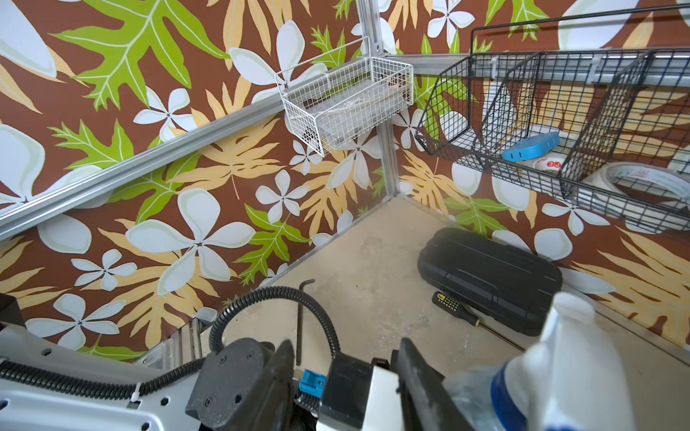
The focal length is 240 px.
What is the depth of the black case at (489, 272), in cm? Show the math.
Actual span ~ 14.3 cm
Edges: (473, 307), (503, 244)
Span in pixels = sqrt((503 - 473)**2 + (307 - 244)**2) = 70 px
Depth = focal length * actual span / span in pixels = 240 * 14.3 / 70 = 49.0 cm
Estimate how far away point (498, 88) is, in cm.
43.0
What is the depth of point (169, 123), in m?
0.47
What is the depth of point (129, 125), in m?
0.44
